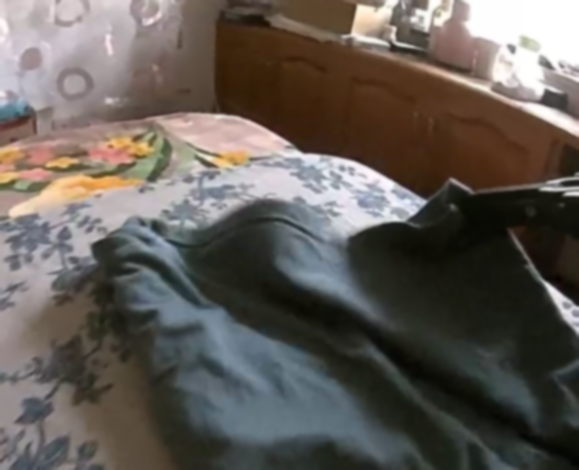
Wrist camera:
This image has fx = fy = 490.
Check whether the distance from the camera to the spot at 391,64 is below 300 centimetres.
Yep.
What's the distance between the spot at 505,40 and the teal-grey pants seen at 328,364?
Approx. 162 centimetres.
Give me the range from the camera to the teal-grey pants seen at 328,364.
Approx. 20 centimetres.
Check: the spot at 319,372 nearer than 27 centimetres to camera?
Yep.
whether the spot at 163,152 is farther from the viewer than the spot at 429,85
Nope.
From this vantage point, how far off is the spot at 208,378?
Approx. 18 centimetres.
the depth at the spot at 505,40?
Approx. 146 centimetres.
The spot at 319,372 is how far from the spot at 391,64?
Approx. 141 centimetres.
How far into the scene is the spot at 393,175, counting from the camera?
Approx. 155 centimetres.
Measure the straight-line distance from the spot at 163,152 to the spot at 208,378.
Approx. 100 centimetres.
